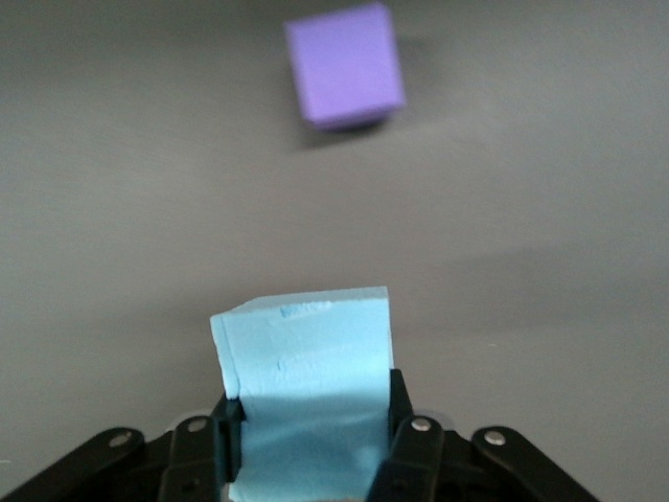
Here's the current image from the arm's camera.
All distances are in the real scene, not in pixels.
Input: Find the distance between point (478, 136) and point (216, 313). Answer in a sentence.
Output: I'd say 262 mm.
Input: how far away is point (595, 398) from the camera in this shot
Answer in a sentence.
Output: Point (595, 398) sits about 357 mm away.
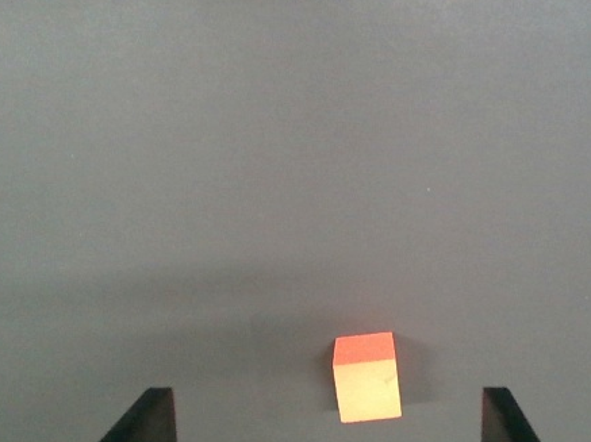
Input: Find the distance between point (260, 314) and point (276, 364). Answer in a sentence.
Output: I'd say 60 mm.
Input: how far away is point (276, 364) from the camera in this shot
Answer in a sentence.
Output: Point (276, 364) sits about 575 mm away.
